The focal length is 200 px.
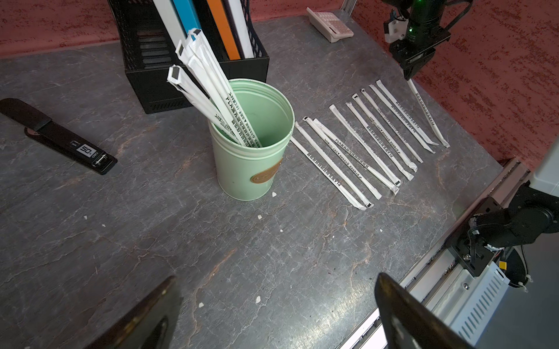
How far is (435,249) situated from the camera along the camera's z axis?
38.8 cm

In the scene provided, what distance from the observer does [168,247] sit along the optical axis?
0.976 ft

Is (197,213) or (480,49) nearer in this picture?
(197,213)

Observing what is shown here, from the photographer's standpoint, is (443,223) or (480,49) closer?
(443,223)

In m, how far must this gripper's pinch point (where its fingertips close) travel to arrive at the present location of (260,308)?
0.24

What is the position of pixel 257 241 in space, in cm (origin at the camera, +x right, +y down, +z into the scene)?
(-3.2, 10.7, 32.6)

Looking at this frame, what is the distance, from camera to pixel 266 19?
2.008 feet

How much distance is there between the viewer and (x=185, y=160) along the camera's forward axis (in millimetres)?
361

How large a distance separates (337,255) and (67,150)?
17.79 inches

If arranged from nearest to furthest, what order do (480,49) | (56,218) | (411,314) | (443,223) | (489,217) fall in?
(411,314) < (56,218) < (489,217) < (443,223) < (480,49)

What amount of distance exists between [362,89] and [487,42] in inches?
13.12

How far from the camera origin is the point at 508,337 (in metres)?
0.34

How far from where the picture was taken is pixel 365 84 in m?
0.57

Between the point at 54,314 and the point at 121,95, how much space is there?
13.64 inches

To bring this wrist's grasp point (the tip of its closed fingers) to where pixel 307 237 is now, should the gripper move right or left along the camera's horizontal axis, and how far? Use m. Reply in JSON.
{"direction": "right", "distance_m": 0.053}

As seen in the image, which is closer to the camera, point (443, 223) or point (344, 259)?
point (344, 259)

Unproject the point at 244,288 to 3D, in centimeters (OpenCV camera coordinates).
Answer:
(-4.9, 16.3, 29.4)

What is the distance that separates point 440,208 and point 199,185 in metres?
0.51

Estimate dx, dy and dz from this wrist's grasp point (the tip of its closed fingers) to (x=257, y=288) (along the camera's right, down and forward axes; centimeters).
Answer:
(-3.0, 11.4, 20.3)

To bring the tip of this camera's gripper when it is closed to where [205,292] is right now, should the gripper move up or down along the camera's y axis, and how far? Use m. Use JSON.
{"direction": "down", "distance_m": 0.111}

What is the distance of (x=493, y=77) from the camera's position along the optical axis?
1.754ft

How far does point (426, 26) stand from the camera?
1.257ft

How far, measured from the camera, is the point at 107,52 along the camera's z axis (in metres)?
0.43

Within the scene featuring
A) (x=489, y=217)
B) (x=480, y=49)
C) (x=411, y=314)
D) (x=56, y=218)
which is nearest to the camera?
(x=411, y=314)

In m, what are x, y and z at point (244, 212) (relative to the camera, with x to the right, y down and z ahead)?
(-0.057, 0.065, 0.343)

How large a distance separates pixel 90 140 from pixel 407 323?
0.47 meters

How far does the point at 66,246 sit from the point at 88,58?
1.209 feet
